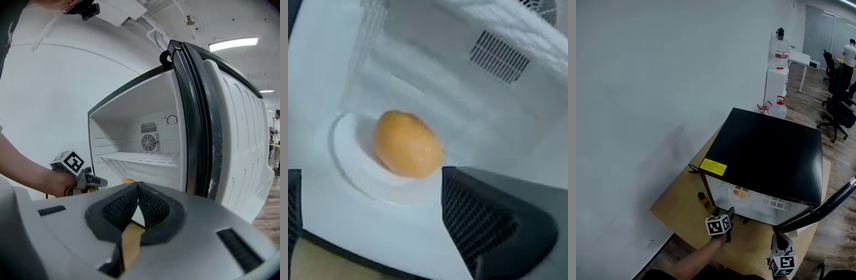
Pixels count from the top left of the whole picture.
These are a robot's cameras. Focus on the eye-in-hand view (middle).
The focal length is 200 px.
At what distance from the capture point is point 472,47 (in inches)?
10.69

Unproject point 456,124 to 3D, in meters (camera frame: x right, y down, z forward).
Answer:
(0.045, -0.023, 0.338)

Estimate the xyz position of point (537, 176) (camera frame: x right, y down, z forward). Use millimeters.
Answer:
(197, 73, 383)

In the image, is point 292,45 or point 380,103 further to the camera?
point 380,103

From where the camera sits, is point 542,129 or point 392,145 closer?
point 392,145

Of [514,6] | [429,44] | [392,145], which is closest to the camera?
[514,6]

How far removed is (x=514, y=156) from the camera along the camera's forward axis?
38.1cm

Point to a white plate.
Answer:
[346, 148]

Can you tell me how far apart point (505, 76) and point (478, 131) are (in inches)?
3.86

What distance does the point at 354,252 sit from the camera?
0.564 feet

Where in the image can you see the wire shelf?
(517, 30)

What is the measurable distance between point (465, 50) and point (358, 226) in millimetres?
251

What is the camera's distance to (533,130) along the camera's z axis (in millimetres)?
354

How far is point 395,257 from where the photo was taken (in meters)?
0.191

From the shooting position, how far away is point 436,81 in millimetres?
295

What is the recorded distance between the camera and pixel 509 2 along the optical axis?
0.313ft

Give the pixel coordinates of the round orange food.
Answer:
(405, 142)

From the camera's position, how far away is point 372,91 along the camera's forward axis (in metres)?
0.295

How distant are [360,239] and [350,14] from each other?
189 mm

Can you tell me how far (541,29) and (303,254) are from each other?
265 millimetres
